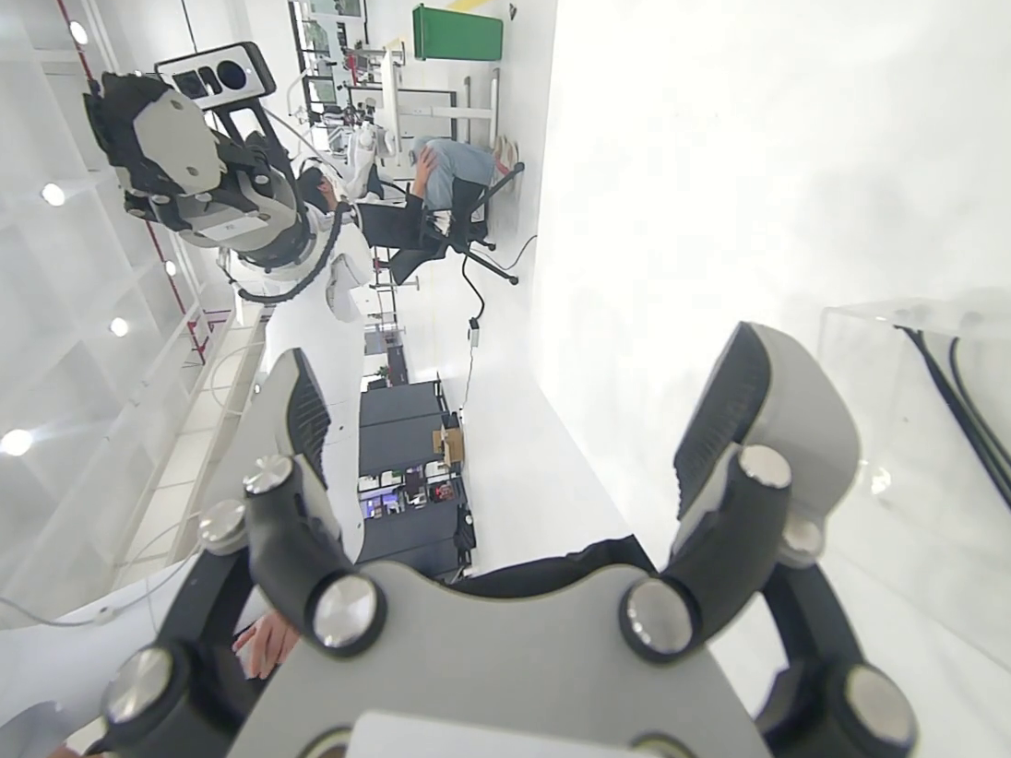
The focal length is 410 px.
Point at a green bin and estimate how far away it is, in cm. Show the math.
Position in the image: (444, 33)
Endpoints: (413, 32), (501, 33)
Size in the image = sqrt((501 - 413)**2 + (33 - 32)**2) = 88 px
Physical size ~ 48.4 cm
Depth = focal length * physical size / size in the image = 410 * 48.4 / 88 = 225.5 cm
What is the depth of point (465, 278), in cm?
386.3
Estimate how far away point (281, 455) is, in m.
0.082
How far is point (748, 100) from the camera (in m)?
0.209
